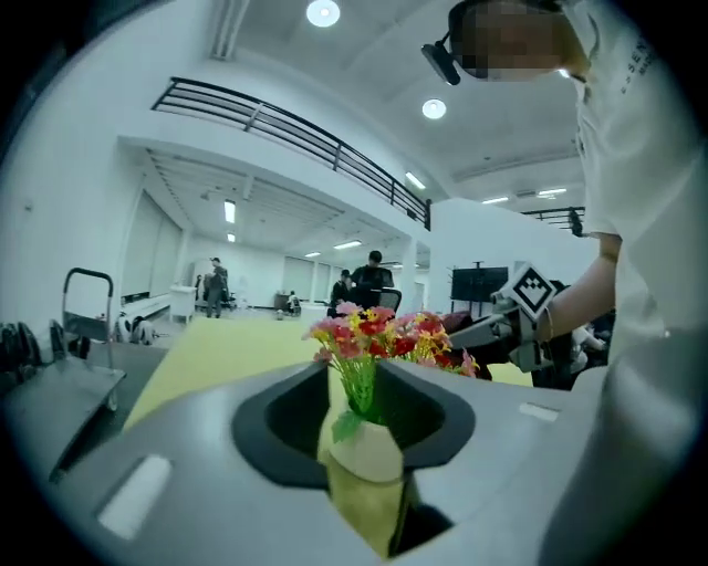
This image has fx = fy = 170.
Prompt: What's farther from the viewpoint: point (409, 136) or point (361, 303)? Tell me briefly.
Response: Point (409, 136).

Prompt: Do you think point (308, 192) or point (344, 171) is closer to the camera? Answer in a sentence.
Response: Point (308, 192) is closer.

Prompt: Along the viewing direction, how far away is point (460, 305)? A rough figure will do. Tell me briefly.
Response: Looks like 3.3 metres.

